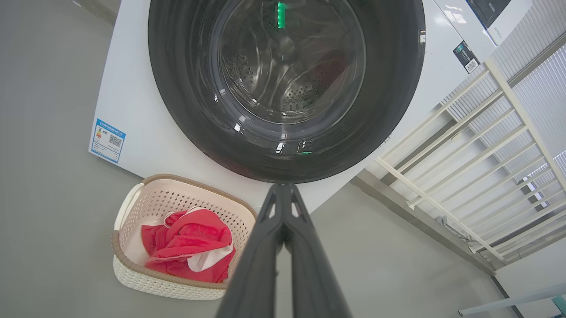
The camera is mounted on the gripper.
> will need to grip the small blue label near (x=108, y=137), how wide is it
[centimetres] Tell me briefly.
Probably around 7.3 centimeters.
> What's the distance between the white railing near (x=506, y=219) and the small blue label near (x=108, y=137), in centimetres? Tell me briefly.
Looks like 278.3 centimeters.
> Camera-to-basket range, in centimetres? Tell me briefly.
It's roughly 49.4 centimeters from the lens.
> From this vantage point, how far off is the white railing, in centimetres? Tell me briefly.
That's 181.1 centimeters.
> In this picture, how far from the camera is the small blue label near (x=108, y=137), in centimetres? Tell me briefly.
Maybe 49.4 centimeters.
